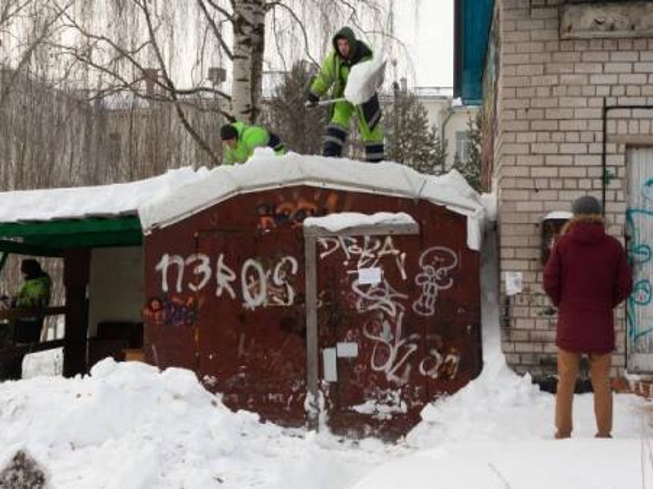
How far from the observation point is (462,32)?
11251 mm

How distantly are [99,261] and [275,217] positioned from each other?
5817 millimetres

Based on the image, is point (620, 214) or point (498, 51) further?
point (498, 51)

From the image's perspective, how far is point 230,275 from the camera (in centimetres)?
711

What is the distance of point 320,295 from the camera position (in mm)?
6980

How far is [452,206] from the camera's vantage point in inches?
269

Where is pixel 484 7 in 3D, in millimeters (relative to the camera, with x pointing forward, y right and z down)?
(10159, 2053, -3080)

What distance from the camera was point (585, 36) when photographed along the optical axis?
676cm

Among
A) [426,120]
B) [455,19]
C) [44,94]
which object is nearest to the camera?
[455,19]

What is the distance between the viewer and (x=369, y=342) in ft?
22.7

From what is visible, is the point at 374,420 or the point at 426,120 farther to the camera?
the point at 426,120

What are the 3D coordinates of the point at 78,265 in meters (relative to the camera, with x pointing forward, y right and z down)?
(11.81, -3.64, 0.31)

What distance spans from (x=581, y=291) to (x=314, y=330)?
102 inches

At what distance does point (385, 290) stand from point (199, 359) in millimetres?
1802

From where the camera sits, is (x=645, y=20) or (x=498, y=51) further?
(x=498, y=51)

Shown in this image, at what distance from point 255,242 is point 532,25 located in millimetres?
3129

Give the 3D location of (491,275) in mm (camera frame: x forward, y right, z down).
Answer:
(7349, 1554, 293)

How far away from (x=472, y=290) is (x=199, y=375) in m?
2.56

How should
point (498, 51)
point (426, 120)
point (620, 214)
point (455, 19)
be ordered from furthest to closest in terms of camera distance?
1. point (426, 120)
2. point (455, 19)
3. point (498, 51)
4. point (620, 214)

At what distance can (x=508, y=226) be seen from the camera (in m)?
6.88

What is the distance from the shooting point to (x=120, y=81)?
13.2m

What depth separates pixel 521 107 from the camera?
6909 millimetres

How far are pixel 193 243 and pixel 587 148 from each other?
3591 millimetres
